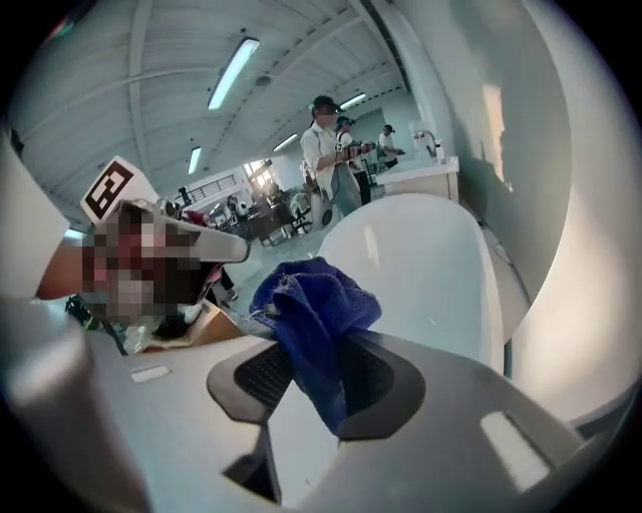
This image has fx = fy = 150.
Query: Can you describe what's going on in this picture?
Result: A gripper holds a crumpled cloth in front of a smooth white tub-like basin in a large indoor space. On the left is another device with a black-and-white square marker, partly hidden by pixelation. In the background, people stand near a white counter, with tables and other clutter further back.
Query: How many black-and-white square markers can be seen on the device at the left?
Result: There is one black-and-white square marker.
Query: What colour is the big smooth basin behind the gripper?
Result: The basin is white.
Query: Compared with the point at 300,376, is the point at 389,299 farther from the camera?
Result: Yes
